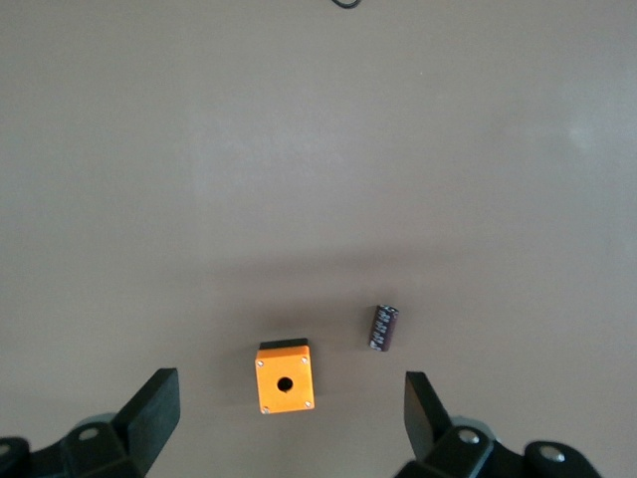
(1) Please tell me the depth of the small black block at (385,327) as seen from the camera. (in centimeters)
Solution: 55.6 centimeters, roughly.
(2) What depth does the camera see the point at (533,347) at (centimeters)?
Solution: It's 59.8 centimeters away.
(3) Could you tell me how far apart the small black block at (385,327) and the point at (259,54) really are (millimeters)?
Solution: Best guess: 419 millimeters.
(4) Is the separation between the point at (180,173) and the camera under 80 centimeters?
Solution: Yes.
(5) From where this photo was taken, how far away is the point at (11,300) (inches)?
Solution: Estimated at 21.2 inches.
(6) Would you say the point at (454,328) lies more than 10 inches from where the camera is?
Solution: Yes.
